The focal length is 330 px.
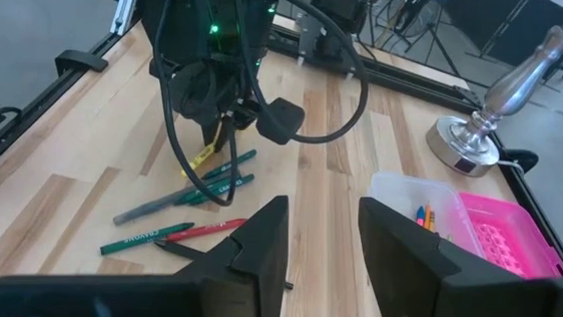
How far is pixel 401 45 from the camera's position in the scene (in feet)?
10.720

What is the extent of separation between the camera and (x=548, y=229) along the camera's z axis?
49.3 cm

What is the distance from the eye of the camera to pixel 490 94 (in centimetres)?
51.8

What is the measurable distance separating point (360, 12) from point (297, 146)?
0.969 ft

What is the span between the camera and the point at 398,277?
75mm

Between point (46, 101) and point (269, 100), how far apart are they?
304 mm

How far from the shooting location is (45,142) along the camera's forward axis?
0.371 m

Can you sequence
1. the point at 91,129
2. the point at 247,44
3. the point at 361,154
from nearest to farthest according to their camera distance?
the point at 247,44
the point at 91,129
the point at 361,154

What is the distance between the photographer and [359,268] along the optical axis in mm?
373

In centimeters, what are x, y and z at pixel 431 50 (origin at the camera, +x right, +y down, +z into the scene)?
(164.5, -118.1, 346.3)

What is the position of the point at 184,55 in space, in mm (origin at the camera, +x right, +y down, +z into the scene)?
(-80, -86, 272)

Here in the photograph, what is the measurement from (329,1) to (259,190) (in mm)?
379

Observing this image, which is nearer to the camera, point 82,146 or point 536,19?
point 82,146

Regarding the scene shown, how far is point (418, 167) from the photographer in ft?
1.753

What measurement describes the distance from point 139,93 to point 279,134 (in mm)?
232

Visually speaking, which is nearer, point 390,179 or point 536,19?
point 390,179

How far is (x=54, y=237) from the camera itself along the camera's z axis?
0.308 metres

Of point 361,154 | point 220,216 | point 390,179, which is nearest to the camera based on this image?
point 220,216

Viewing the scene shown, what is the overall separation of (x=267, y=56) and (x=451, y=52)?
145.26 inches

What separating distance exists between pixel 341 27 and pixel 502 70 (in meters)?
4.020

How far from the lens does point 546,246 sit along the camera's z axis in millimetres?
441

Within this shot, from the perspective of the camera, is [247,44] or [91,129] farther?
[91,129]

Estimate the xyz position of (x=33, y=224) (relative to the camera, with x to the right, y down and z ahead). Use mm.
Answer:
(-230, 61, 310)
